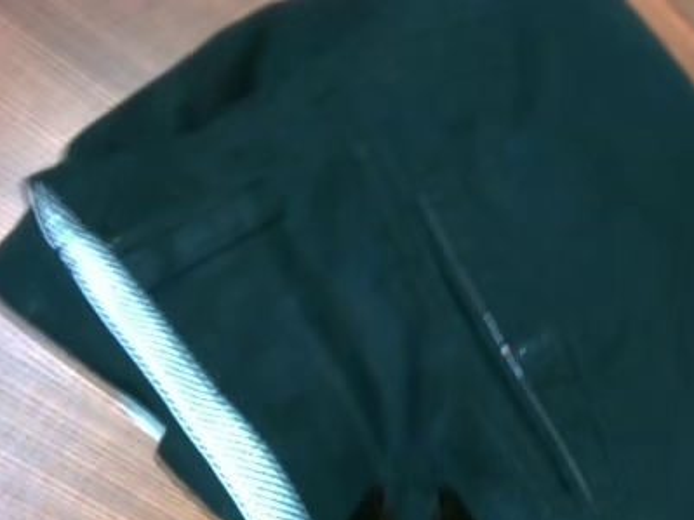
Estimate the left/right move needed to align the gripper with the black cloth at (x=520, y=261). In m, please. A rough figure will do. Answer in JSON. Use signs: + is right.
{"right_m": 0.05}
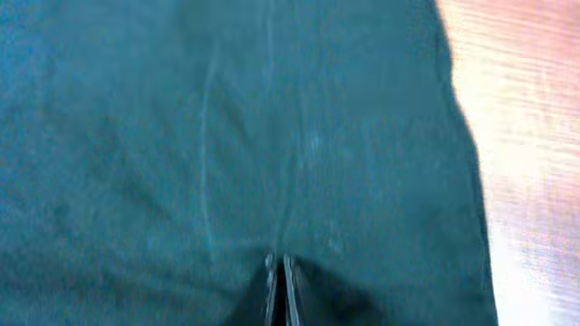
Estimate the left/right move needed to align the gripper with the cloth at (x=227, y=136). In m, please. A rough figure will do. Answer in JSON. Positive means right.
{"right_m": -0.02}
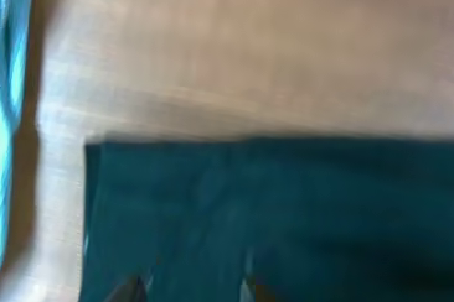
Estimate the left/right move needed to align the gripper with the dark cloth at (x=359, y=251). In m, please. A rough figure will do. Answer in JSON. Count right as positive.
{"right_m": 0.10}
